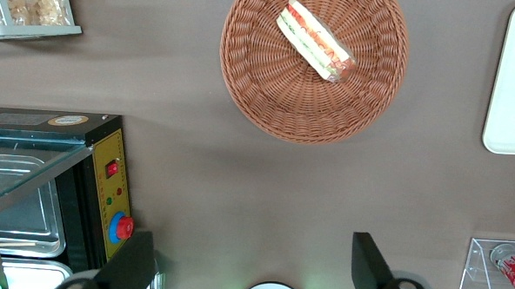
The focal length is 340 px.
Q1. What's the offset between my fingertips and the sandwich, per axis of my own frame? No need to be exact.
A1. Right 6 cm, up 12 cm, forward 34 cm.

Q2. Estimate the straight-line distance from the gripper tips to the basket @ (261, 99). No need to be exact.
A2. 44 cm.

